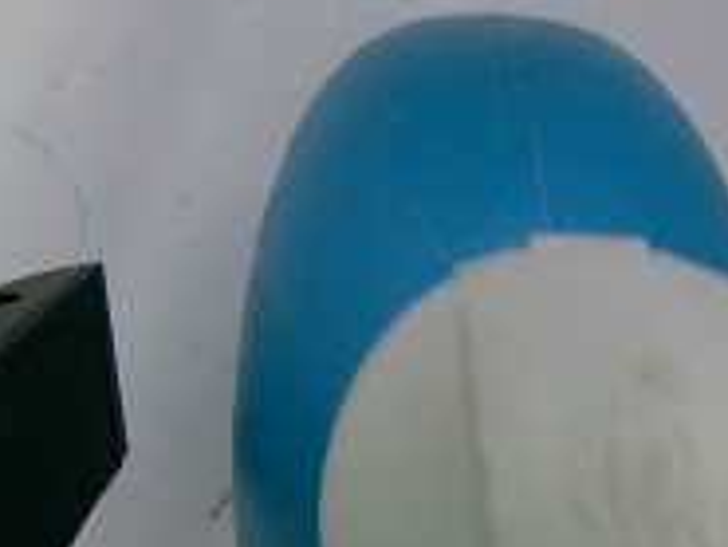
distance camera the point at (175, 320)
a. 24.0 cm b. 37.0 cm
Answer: a. 24.0 cm
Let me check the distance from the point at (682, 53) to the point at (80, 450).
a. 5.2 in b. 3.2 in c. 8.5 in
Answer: c. 8.5 in
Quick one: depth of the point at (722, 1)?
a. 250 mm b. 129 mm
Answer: a. 250 mm
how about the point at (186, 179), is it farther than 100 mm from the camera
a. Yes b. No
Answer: a. Yes
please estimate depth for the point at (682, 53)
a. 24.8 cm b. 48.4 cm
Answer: a. 24.8 cm
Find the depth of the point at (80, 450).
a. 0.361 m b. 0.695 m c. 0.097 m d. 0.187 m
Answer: c. 0.097 m
